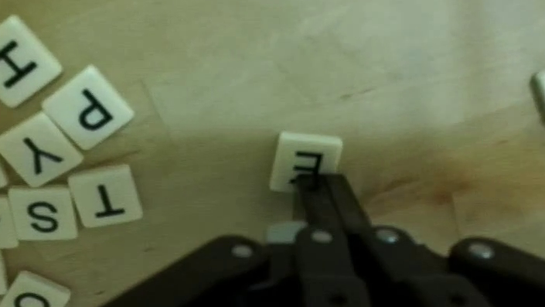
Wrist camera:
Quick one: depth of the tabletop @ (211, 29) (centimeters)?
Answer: 14.9
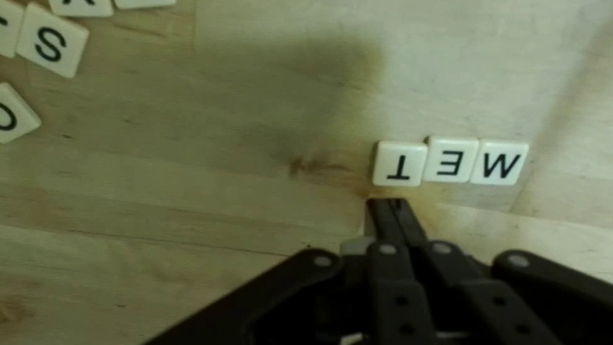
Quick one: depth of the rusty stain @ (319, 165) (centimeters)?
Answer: 18.3
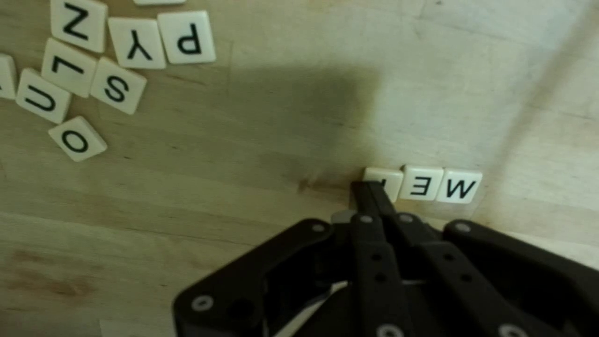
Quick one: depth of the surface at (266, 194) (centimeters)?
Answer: 17.9
